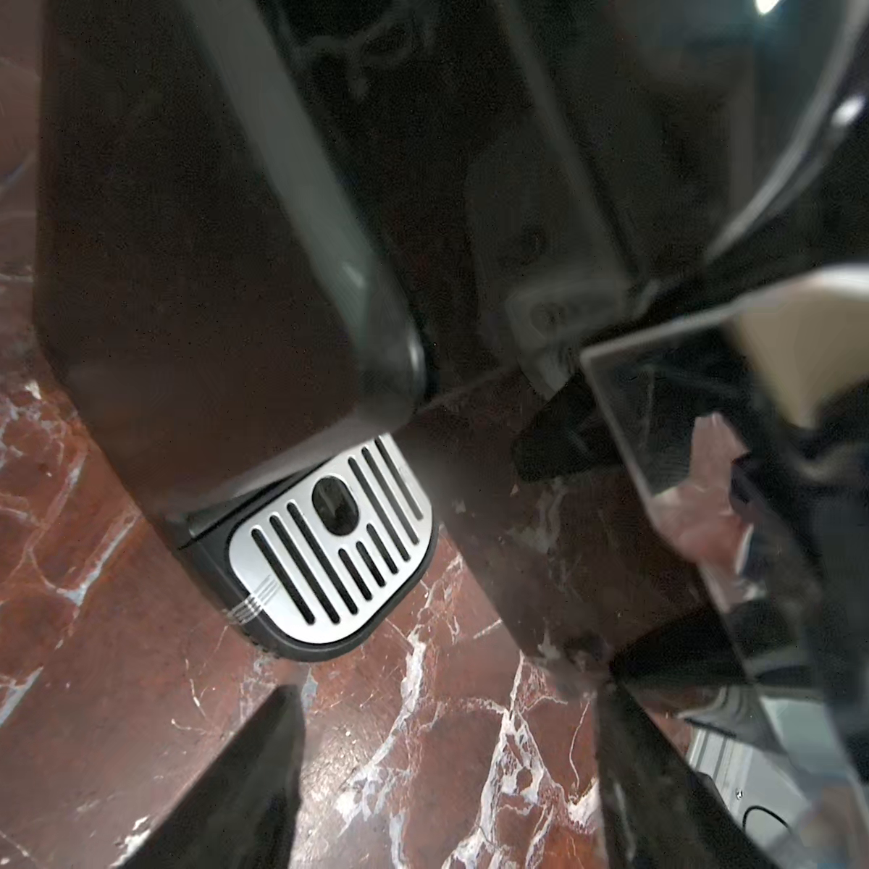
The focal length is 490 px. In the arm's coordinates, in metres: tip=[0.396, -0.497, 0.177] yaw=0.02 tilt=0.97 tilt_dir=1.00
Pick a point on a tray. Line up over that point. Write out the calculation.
Tray: pixel (334, 552)
Going straight down, the gripper lands at: (223, 640)
Offset right in the image: about 0.038 m
Offset up in the image: about 0.035 m
Image right, in the arm's axes = (cos(yaw), sin(yaw)) = (cos(0.02), sin(0.02)) = (1.000, 0.020)
Image up, in the arm's axes = (-sin(yaw), cos(yaw)) = (-0.020, 1.000)
Move = offset right * image right + offset up * image up = 0.038 * (1.000, 0.020) + 0.035 * (-0.020, 1.000) = (0.037, 0.036) m
Target = tip + move = (0.396, -0.497) + (0.037, 0.036) = (0.433, -0.461) m
Distance to move = sqrt(0.037^2 + 0.036^2) = 0.052 m
Lined up to begin with (within 0.02 m)? 0.052 >= 0.02, so no
